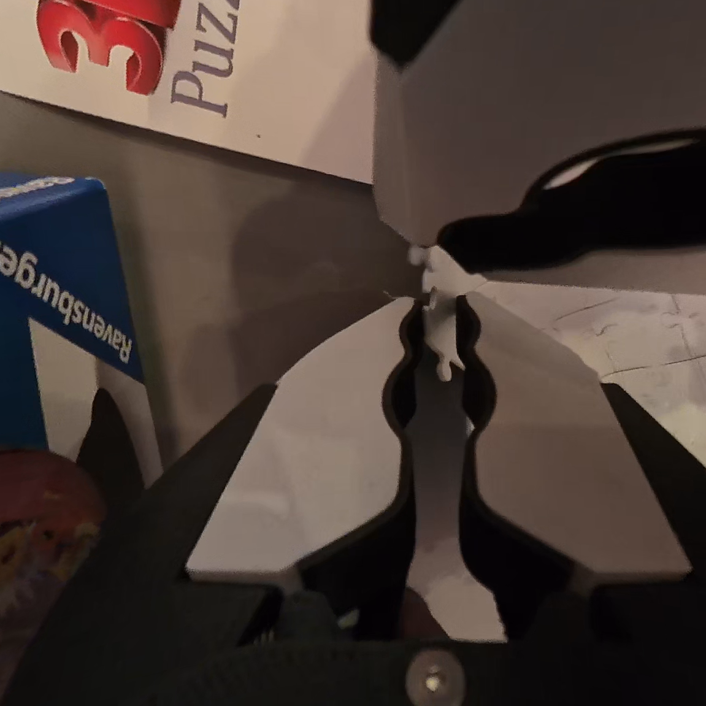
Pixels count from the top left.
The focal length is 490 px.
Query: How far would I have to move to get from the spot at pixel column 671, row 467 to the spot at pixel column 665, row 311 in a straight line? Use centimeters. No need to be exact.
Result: 9
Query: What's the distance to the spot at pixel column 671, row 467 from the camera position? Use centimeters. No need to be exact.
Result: 7
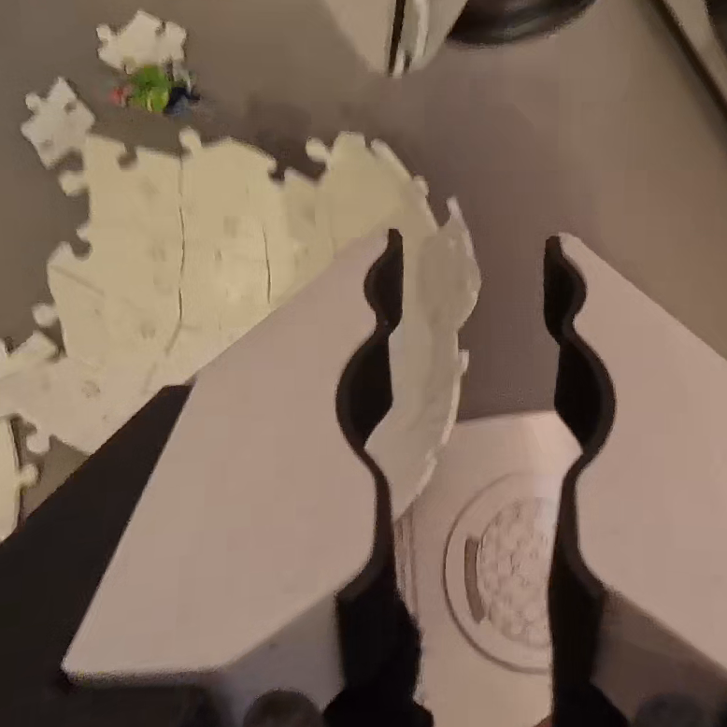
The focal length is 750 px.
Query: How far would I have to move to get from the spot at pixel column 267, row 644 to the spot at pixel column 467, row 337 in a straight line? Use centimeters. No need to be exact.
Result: 18
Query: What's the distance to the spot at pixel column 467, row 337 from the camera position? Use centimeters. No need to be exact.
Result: 24
